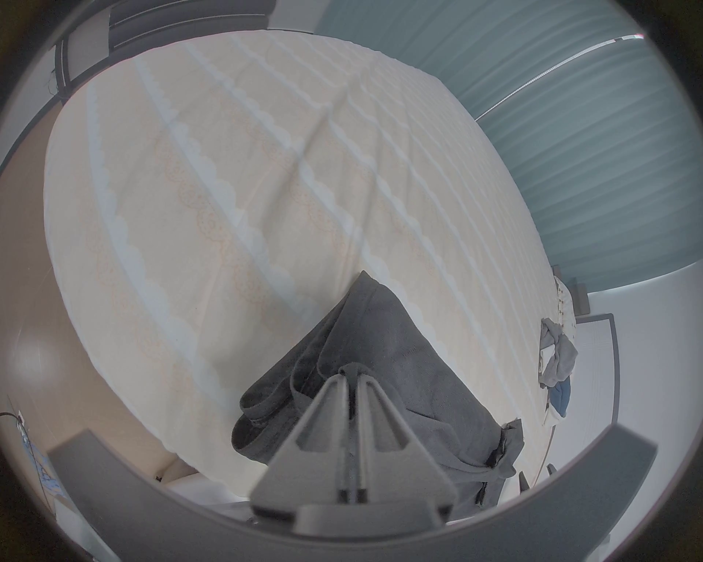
From the camera, how far is the spot at pixel 339,184? No need to be exact. 0.17m.
how far away is the spot at pixel 402,121 from the camera in this shot
No need to be exact. 0.26m.
Estimate how far the spot at pixel 304,245 lies from the spot at pixel 462,163 in the physical scene. No need to be exact. 0.43m.
The spot at pixel 442,211 or the spot at pixel 187,217, which one's closer? The spot at pixel 187,217.
The spot at pixel 462,163 vs the spot at pixel 196,237: how much deeper into the scene is the first? No need to be exact. 0.25m.
